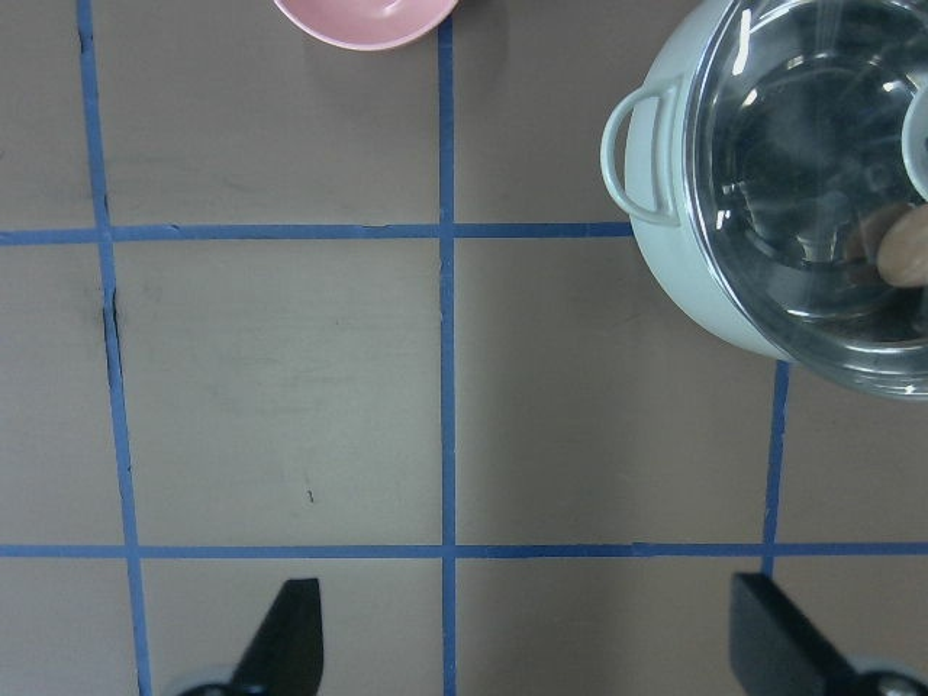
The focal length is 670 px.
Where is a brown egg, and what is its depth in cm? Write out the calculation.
Location: (904, 247)
Edges: (902, 216), (902, 286)
Size in pixels = 286 - 216 = 70 px
Physical size ≈ 4.4 cm
Distance = focal length · physical size / size in pixels = 670 · 4.4 / 70 = 42.1 cm
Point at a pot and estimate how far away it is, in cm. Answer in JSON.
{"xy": [777, 144], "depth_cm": 41.4}
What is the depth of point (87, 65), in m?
0.450
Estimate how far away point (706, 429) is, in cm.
48.8
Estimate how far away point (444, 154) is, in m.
0.457
